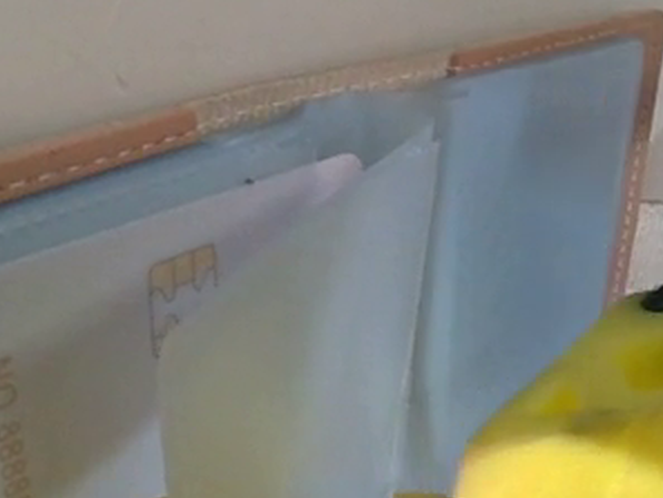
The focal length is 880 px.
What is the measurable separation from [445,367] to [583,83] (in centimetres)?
5.3

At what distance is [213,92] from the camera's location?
0.10 meters

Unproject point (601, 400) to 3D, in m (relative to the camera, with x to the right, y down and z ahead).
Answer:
(0.035, 0.019, 0.116)

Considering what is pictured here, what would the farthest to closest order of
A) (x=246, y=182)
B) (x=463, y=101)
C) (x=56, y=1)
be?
1. (x=463, y=101)
2. (x=246, y=182)
3. (x=56, y=1)

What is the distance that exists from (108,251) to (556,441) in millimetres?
60

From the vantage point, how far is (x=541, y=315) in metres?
0.16

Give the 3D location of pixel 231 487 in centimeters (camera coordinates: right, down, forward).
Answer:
(-1.0, 2.3, 8.5)

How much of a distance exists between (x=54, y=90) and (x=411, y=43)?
5.4cm

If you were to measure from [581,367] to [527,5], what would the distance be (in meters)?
0.06

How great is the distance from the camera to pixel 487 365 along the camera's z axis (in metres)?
0.16

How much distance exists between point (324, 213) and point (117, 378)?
0.106ft

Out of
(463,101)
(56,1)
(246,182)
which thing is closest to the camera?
(56,1)

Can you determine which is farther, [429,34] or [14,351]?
[429,34]

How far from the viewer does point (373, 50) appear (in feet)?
0.38

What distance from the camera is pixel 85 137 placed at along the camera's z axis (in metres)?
0.09

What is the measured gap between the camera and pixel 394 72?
0.386ft

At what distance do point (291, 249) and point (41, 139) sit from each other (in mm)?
33

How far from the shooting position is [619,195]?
0.17 metres

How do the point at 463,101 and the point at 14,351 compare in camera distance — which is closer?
the point at 14,351

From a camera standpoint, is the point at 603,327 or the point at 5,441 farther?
the point at 603,327

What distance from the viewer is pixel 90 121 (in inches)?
3.49

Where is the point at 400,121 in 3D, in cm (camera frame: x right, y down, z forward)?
(0.9, -1.7, 11.9)

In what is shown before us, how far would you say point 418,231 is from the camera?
0.12m
